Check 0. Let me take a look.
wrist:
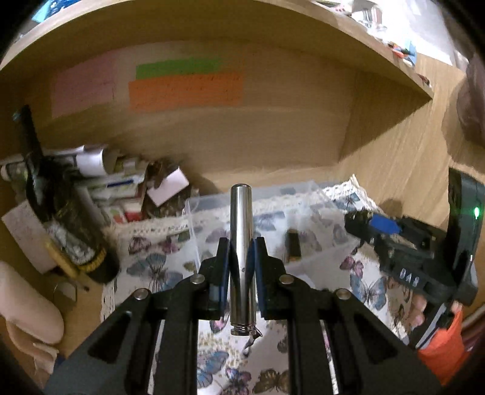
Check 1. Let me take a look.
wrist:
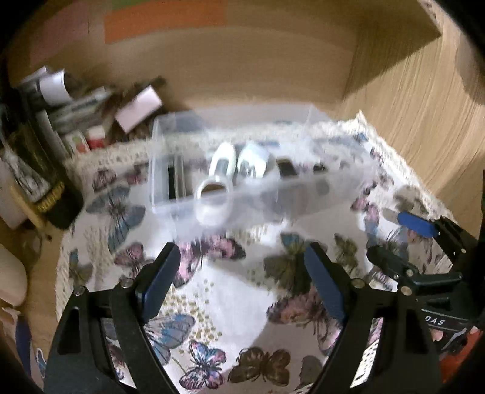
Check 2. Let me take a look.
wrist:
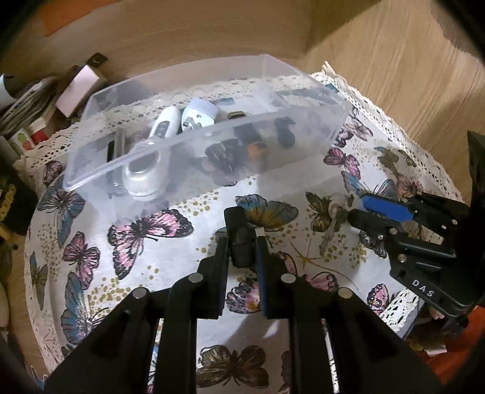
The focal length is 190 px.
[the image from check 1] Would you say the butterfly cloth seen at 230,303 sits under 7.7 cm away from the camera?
No
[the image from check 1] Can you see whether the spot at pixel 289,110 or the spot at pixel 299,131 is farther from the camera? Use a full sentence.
Looking at the spot at pixel 289,110 and the spot at pixel 299,131, the one further back is the spot at pixel 299,131.
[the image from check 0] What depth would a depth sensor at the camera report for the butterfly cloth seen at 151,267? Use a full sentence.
Looking through the camera, the butterfly cloth seen at 151,267 is about 25.7 cm away.
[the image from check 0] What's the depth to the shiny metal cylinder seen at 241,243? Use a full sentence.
The camera's distance to the shiny metal cylinder seen at 241,243 comes out to 11.3 cm.
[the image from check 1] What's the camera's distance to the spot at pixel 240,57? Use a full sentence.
The spot at pixel 240,57 has a depth from the camera of 26.9 cm.
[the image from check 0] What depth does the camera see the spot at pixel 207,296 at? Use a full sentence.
The spot at pixel 207,296 has a depth from the camera of 7.1 cm.
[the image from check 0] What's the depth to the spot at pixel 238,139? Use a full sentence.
By my estimate, the spot at pixel 238,139 is 37.1 cm from the camera.
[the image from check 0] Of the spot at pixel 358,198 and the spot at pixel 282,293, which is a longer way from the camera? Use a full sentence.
From the camera's viewpoint, the farther of the spot at pixel 358,198 and the spot at pixel 282,293 is the spot at pixel 358,198.
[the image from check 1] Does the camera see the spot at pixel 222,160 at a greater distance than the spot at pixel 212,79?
No
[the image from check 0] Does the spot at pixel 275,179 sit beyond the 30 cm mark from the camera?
Yes
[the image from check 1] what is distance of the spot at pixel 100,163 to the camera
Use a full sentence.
The spot at pixel 100,163 lies at roughly 21.1 cm from the camera.
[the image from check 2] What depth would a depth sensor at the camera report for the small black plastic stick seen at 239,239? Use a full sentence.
Along the camera's viewing axis, the small black plastic stick seen at 239,239 is 12.3 cm out.
